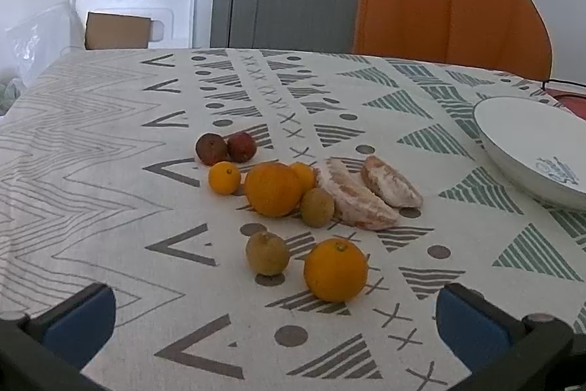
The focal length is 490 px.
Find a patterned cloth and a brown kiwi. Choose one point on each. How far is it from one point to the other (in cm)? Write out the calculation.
Patterned cloth: pixel (126, 193), depth ≈ 34.9 cm
Brown kiwi: pixel (267, 253), depth ≈ 29.3 cm
Offset across the image ≈ 11.1 cm
Depth offset = 34.9 - 29.3 = 5.6 cm
Total distance = sqrt(offset across the image^2 + depth offset^2) = sqrt(11.1^2 + 5.6^2) = 12.4 cm
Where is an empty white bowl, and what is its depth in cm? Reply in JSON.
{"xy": [559, 153], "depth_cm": 48.3}
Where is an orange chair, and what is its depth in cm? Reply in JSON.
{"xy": [451, 12], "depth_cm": 94.5}
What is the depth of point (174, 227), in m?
0.327
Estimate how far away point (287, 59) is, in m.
0.628
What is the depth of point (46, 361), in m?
0.074
